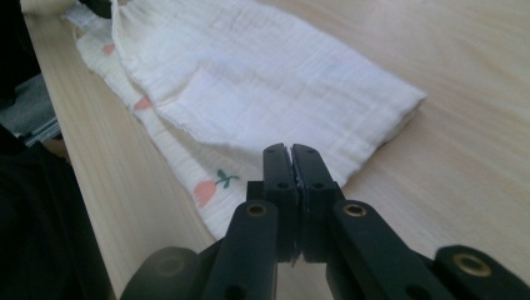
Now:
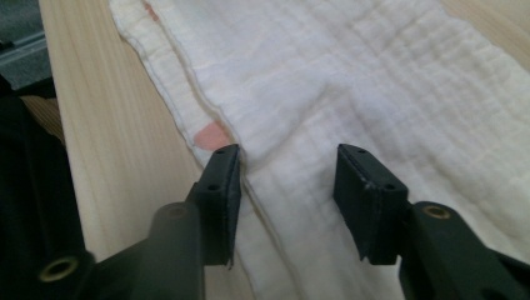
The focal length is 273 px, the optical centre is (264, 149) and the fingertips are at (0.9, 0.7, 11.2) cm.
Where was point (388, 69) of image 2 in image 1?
[233, 40]
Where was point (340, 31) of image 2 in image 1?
[208, 30]
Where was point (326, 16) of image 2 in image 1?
[200, 26]
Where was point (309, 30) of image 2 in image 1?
[192, 35]
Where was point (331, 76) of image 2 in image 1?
[203, 55]
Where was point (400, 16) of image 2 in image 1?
[234, 12]
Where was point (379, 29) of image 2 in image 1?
[225, 22]
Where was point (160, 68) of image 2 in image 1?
[112, 78]
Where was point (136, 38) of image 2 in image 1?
[97, 68]
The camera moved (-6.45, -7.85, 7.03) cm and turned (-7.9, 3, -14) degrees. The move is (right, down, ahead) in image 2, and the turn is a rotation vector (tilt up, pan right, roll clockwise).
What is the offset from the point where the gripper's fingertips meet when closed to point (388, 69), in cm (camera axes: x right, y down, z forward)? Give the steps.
In image 1: (233, 40)
Lens distortion: small
With the camera's turn undone = (233, 40) rotated by (7.9, -3, 14) degrees = (250, -13)
Parallax in x = 250 - 388 = -138 px
Pixels from centre = 250 - 264 = -14 px
Depth = (focal length · move right - pixels from centre · move ahead) / parallax = (273 · (-6.45) - (-14) · 7.03) / (-138) = (-1760.85 - (-98.42)) / (-138) = -1662.43 / (-138) = 12.0 cm
Right of the camera = (x - centre x) · depth / focal length = (388 - 264) · 12.0 / 273 = 5.5 cm
Down from the camera = (y - centre y) · depth / focal length = (69 - 149) · 12.0 / 273 = -3.5 cm
From the fingertips = (right, down, depth) - fingertips = (5.5, -3.5, 12.0) - (0.9, 0.7, 11.2) = (4.6, -4.2, 0.8) cm
Between the fingers? no
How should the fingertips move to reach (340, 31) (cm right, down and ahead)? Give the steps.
In image 1: (208, 30)
Lens distortion: small
With the camera's turn undone = (208, 30) rotated by (7.9, -3, 14) degrees = (226, -32)
Parallax in x = 226 - 340 = -114 px
Pixels from centre = 226 - 264 = -38 px
Depth = (focal length · move right - pixels from centre · move ahead) / parallax = (273 · (-6.45) - (-38) · 7.03) / (-114) = (-1760.85 - (-267.14)) / (-114) = -1493.71 / (-114) = 13.1 cm
Right of the camera = (x - centre x) · depth / focal length = (340 - 264) · 13.1 / 273 = 3.6 cm
Down from the camera = (y - centre y) · depth / focal length = (31 - 149) · 13.1 / 273 = -5.7 cm
From the fingertips = (right, down, depth) - fingertips = (3.6, -5.7, 13.1) - (0.9, 0.7, 11.2) = (2.7, -6.4, 1.9) cm
Between the fingers? no
